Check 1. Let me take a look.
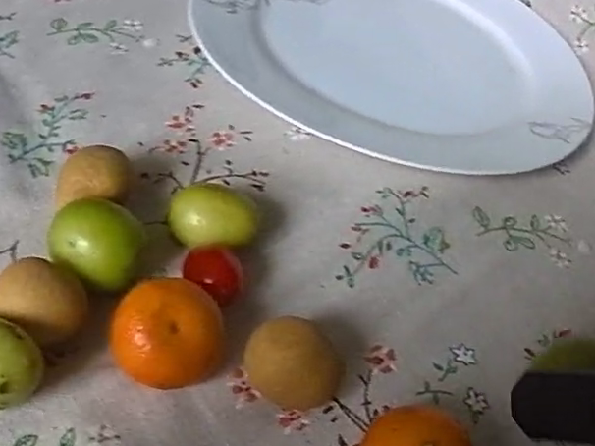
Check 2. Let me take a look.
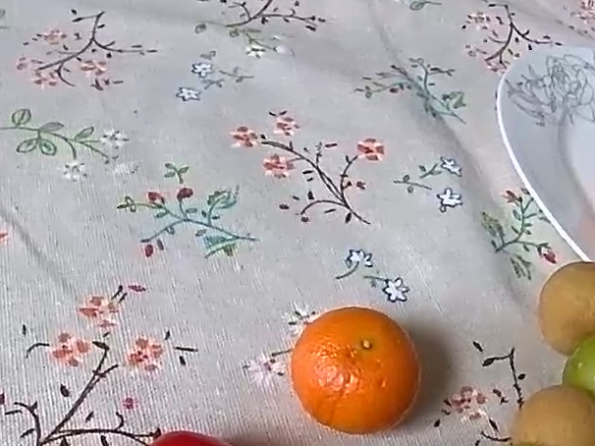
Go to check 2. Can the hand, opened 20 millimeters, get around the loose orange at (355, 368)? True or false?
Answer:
False.
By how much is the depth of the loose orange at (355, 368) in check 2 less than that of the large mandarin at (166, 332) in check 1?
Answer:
34 millimeters.
